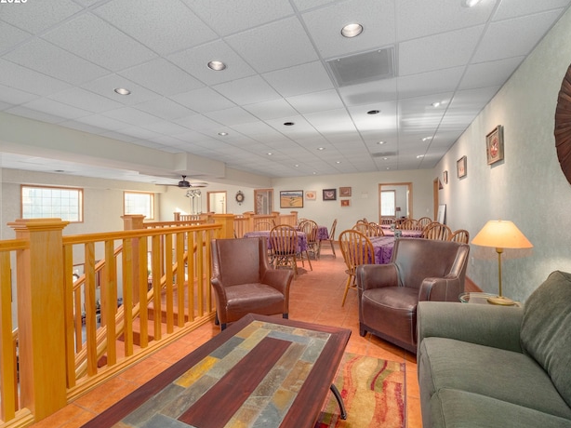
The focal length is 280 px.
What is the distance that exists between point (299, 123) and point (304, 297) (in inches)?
96.8

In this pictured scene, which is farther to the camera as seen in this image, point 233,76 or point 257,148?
point 257,148

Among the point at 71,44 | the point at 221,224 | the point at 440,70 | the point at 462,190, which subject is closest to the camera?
the point at 71,44

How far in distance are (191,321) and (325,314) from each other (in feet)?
4.63

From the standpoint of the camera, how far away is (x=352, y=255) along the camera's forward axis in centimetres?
335

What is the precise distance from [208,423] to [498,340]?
151cm

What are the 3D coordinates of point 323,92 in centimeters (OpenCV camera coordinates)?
(41, -133, 310)

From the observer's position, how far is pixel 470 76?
275 centimetres

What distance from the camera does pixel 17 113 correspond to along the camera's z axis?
354 centimetres

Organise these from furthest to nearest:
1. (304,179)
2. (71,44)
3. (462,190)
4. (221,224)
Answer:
(304,179), (462,190), (221,224), (71,44)

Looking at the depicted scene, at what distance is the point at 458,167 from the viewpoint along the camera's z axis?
5062 mm

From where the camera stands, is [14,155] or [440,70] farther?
[14,155]

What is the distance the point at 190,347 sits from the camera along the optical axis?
2396mm

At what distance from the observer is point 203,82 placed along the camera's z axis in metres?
2.80

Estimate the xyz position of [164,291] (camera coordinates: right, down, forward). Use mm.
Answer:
(-1762, 1128, 4096)

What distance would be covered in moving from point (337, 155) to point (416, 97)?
335 centimetres

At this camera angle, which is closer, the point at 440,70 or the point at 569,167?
the point at 569,167

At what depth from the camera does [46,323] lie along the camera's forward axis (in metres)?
1.52

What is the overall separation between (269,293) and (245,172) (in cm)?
674

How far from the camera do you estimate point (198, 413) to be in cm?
97

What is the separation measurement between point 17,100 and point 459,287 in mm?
4849

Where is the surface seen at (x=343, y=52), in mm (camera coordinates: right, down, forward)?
(471, -1307, 2302)

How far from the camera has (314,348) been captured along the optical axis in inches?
56.2
